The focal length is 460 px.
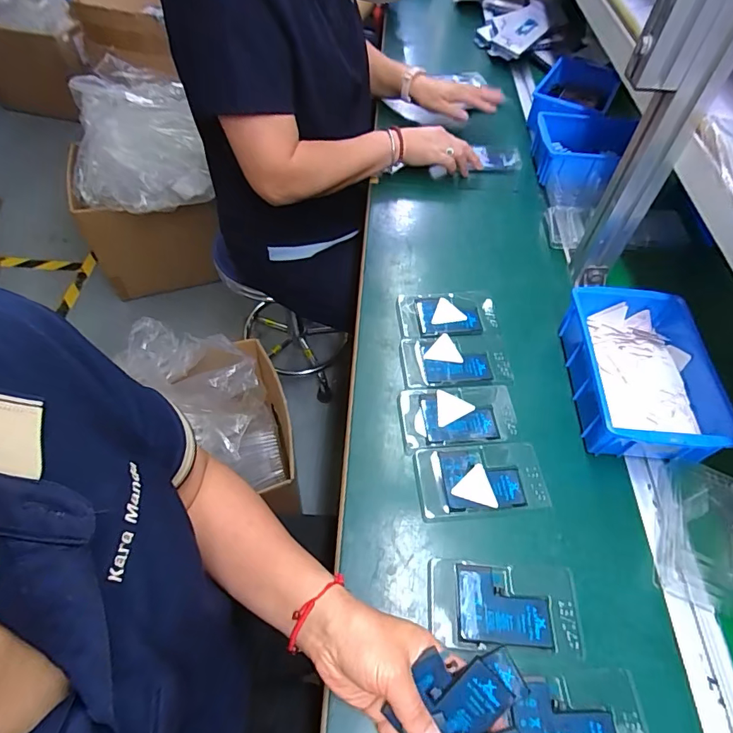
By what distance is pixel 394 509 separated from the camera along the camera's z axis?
0.454m

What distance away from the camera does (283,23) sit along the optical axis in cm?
57.3

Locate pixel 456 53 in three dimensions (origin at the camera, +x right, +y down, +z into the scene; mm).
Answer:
(238, -827, 1202)

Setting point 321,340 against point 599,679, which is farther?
point 321,340

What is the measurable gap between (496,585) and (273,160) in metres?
0.620

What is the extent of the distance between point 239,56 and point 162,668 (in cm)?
64.4

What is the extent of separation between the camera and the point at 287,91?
0.618m

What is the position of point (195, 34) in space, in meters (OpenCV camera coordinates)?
(-0.212, -0.413, 0.566)

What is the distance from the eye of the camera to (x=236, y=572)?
385 millimetres

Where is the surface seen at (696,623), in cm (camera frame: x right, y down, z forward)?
(29.3, 22.8, 40.5)

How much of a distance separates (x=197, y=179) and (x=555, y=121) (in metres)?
0.861

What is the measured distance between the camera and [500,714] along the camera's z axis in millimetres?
327

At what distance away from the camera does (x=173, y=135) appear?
1125 mm

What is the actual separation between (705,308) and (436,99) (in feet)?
1.922

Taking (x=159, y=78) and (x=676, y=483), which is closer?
(x=676, y=483)

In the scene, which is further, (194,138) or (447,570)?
(194,138)

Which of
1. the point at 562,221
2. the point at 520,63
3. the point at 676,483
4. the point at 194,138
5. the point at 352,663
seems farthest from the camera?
the point at 194,138

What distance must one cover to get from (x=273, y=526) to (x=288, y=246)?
1.901ft

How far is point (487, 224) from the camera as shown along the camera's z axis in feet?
2.404

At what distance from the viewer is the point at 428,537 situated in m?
0.437

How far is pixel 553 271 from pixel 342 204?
390 millimetres

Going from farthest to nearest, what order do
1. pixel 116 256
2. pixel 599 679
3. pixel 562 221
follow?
pixel 116 256 > pixel 562 221 > pixel 599 679

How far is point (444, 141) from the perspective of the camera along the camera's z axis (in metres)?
0.748
